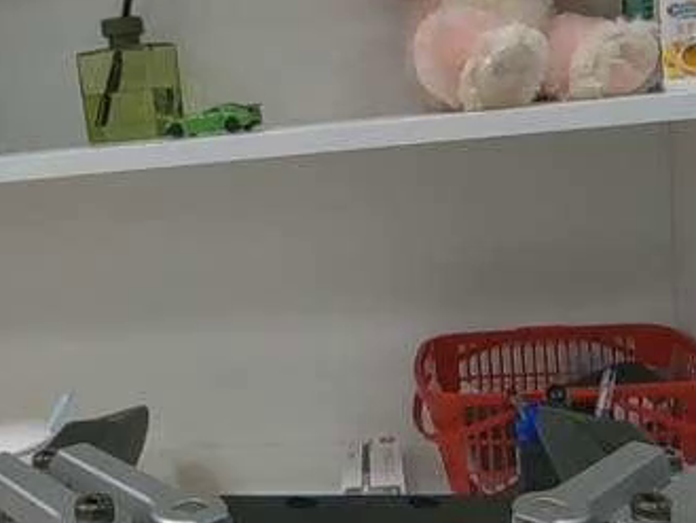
what depth is the diffuser at (125,77) at
Use mm.
=> 309 mm.
How far is the spot at (489,189) from me, looking through this camera in mm?
=> 329 mm.
The spot at (278,15) — depth in mm?
=> 320 mm.
Has the spot at (309,32) got more than 500 mm of space between it and the camera? Yes or no?
=> No.
Depth of the spot at (250,98) from the viewer in mm?
=> 328 mm.
Calculate the distance from the spot at (314,75) to the diffuser at (125,77). Use mm.
=> 72 mm.
Is distance camera to the spot at (125,303) smaller than 180 mm? Yes or no?
=> No.
Quick check: how far is the spot at (386,98) from the spot at (250,98) in mm?
=> 54 mm.
